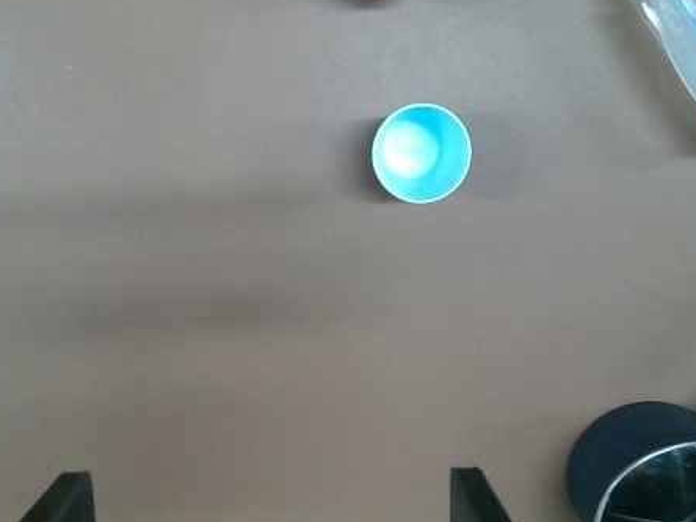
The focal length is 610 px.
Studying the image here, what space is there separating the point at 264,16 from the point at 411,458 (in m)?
0.45

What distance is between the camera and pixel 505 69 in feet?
1.77

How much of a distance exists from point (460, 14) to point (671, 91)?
19.9 cm

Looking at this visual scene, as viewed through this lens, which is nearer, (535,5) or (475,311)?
(535,5)

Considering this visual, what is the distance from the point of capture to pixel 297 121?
54.8cm

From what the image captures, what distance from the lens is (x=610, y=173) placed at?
0.56m

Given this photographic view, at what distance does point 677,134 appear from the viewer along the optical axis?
1.812 feet

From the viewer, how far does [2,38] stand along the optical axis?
0.53m

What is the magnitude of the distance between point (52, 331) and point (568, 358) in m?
0.51

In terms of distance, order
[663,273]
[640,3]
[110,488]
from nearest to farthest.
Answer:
[640,3] → [663,273] → [110,488]

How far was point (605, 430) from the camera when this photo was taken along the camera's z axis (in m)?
0.59

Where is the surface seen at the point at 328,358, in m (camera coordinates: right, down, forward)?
(-0.020, 0.095, 0.596)

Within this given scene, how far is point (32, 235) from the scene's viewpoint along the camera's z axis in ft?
1.86

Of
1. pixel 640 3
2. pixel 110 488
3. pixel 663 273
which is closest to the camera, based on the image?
pixel 640 3

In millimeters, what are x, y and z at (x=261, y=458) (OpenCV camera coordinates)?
(-90, 203, 619)

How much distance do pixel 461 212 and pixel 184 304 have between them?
278 mm

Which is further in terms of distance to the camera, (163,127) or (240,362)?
(240,362)

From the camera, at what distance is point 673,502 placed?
59.0cm

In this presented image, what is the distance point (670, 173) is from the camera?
0.56m

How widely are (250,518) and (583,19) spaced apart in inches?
22.78

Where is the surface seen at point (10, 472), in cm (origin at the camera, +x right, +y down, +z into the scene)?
(-35.8, 22.5, 62.1)

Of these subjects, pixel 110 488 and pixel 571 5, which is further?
pixel 110 488

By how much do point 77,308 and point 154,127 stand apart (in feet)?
0.64
